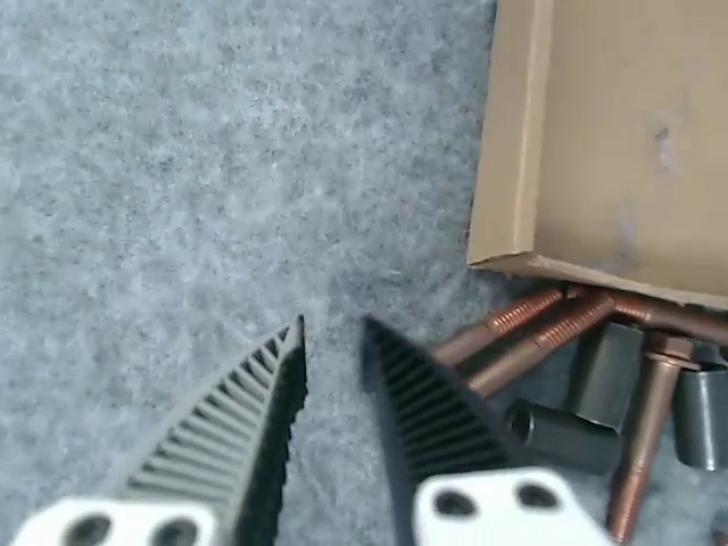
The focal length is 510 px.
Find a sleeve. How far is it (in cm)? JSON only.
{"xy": [703, 414], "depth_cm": 14.7}
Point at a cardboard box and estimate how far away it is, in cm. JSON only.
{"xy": [604, 135], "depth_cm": 17.1}
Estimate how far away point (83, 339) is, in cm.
16.0
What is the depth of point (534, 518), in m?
0.071
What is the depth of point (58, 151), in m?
0.162
